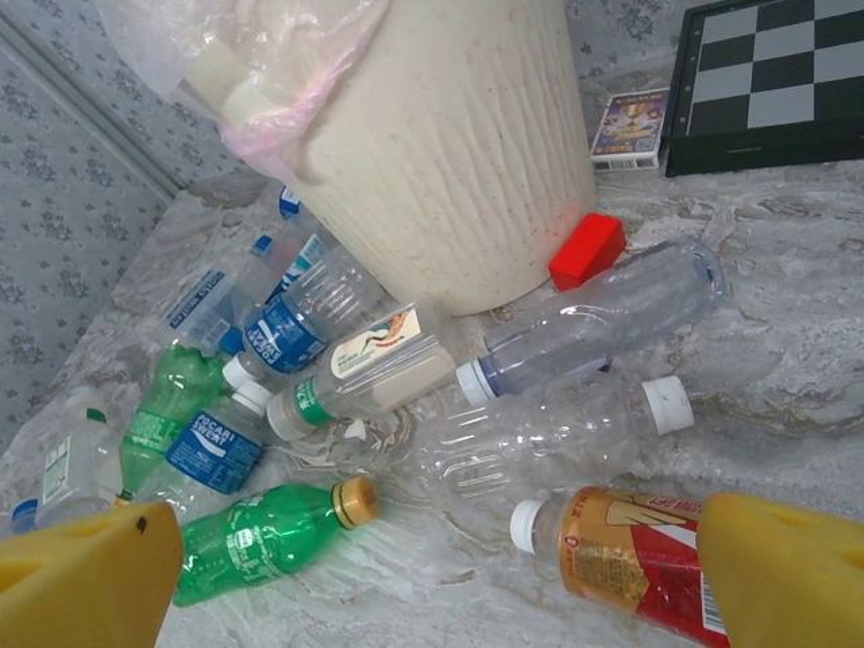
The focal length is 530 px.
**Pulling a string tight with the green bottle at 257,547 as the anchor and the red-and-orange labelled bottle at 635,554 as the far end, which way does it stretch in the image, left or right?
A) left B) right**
B)

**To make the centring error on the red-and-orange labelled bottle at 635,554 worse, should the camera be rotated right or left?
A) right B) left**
B)

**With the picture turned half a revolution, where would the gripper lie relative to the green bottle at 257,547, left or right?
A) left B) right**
A)

